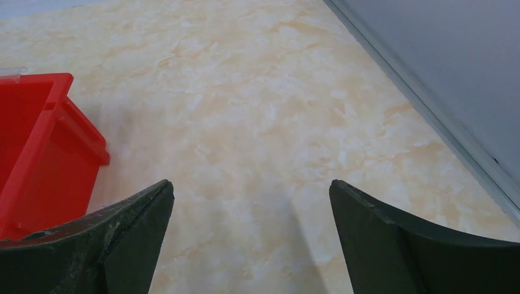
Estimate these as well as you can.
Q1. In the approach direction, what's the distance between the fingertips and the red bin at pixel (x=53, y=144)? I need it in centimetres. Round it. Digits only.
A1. 4

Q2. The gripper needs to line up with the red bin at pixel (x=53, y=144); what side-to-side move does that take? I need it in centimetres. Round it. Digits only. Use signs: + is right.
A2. -14

